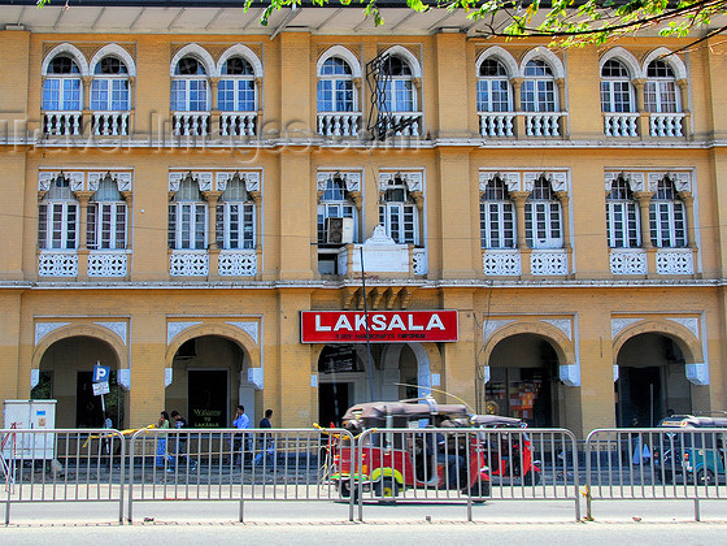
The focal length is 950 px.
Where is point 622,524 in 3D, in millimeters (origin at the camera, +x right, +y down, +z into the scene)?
(3319, 3220, 12113)

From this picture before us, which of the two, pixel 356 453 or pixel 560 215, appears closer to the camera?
pixel 356 453

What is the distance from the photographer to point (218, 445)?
12623mm

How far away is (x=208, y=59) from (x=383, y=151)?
525 cm

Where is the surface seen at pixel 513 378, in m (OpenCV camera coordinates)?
(4.46, 3.14, 28.12)

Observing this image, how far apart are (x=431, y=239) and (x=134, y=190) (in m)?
7.84

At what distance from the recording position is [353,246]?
947 inches

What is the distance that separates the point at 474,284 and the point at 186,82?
9.32 metres

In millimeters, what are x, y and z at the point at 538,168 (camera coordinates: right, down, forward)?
(4675, -2798, 25325)

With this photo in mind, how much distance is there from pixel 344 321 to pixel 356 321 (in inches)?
11.9

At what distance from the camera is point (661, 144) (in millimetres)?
25305

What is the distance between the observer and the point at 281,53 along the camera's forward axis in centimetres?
2495

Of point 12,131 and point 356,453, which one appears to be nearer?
point 356,453

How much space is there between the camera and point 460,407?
18.7 metres

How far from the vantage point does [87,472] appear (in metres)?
12.4

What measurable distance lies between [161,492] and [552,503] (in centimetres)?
616

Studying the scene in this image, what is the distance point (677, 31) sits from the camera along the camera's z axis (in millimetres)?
11576

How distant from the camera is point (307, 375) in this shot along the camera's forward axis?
951 inches

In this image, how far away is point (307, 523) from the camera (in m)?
12.2

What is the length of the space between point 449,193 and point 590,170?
3.92 metres

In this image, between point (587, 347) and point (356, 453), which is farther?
point (587, 347)
